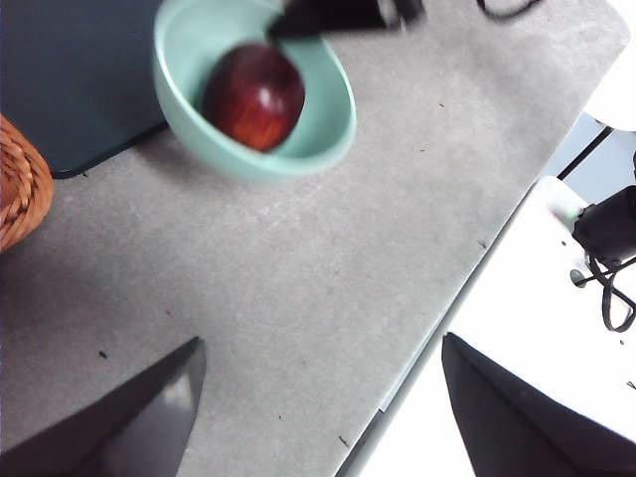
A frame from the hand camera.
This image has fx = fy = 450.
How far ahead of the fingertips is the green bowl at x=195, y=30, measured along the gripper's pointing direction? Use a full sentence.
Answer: Depth-wise, along the approach, the green bowl at x=195, y=30 lies in front of the fingers by 0.209 metres.
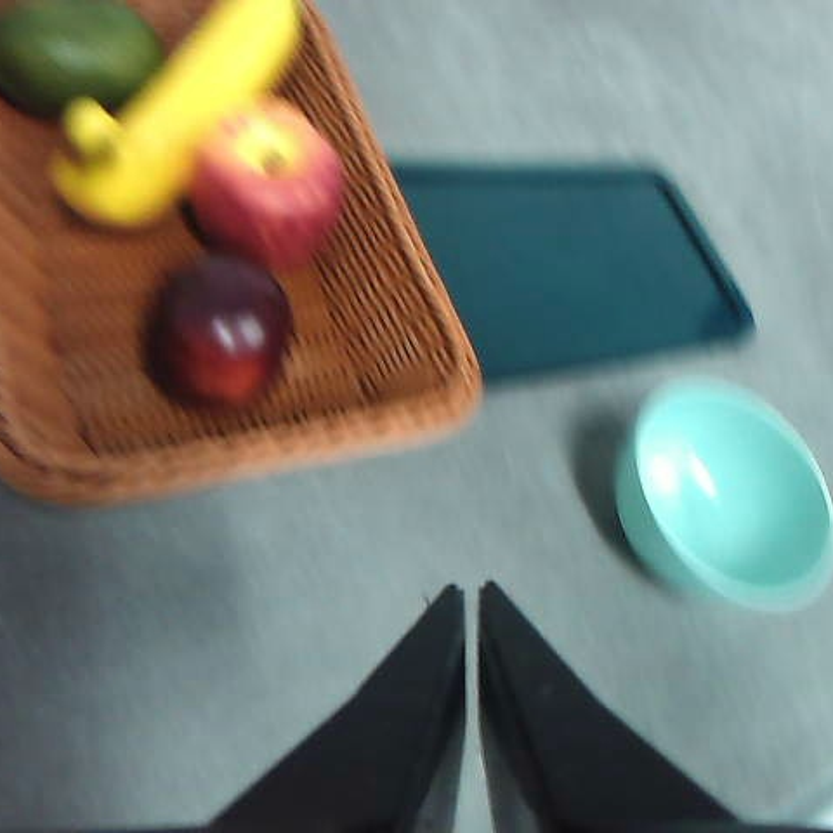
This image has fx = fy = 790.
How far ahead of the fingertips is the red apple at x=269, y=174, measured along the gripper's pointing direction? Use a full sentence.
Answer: Depth-wise, along the approach, the red apple at x=269, y=174 lies in front of the fingers by 0.268 metres.
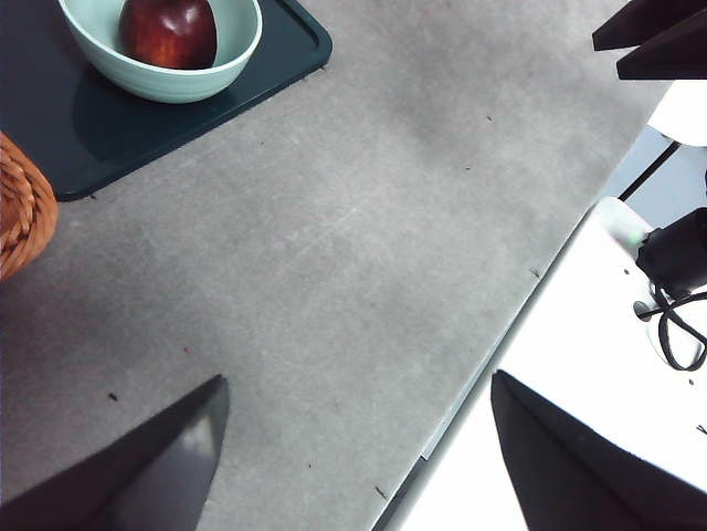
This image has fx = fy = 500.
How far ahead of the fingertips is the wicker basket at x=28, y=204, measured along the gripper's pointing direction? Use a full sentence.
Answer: Depth-wise, along the approach, the wicker basket at x=28, y=204 lies in front of the fingers by 0.120 metres.
